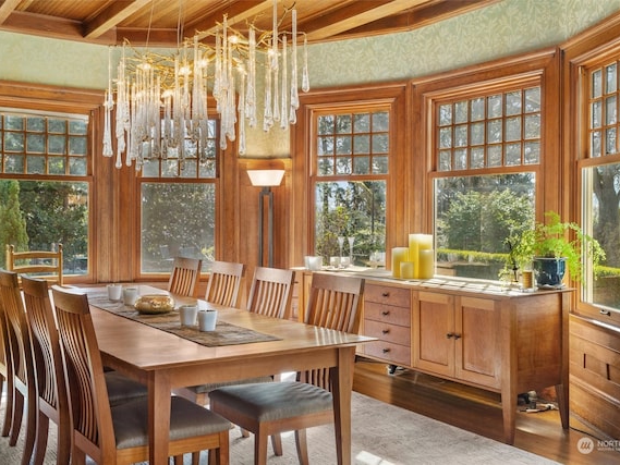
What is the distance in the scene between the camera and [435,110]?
18.4ft

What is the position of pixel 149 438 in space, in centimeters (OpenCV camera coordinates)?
(-61, 78, 255)

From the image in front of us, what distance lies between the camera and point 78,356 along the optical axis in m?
2.68

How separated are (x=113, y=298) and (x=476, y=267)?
8.98 ft

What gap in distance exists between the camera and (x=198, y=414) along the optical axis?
2798mm

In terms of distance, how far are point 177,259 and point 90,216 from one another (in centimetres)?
149

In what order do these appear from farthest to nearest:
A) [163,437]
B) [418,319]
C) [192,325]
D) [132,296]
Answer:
[418,319] → [132,296] → [192,325] → [163,437]

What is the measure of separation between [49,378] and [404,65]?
3926mm

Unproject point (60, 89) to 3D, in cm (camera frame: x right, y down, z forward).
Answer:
(-222, -127, 599)

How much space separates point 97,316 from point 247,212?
2999mm

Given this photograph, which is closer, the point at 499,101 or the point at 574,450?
the point at 574,450

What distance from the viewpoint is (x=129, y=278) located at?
630 centimetres

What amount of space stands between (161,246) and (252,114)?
3630 mm

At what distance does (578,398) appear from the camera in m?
4.39

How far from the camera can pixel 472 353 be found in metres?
4.39

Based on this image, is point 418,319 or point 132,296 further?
point 418,319

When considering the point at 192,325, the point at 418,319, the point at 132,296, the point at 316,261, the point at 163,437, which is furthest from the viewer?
the point at 316,261

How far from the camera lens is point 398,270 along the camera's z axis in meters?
5.23

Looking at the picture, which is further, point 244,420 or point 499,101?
point 499,101

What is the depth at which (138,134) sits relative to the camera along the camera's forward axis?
372 cm

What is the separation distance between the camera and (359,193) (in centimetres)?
609

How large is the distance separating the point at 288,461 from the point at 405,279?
197 centimetres

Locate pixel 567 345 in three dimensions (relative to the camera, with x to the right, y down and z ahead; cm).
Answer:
(162, 71, 425)
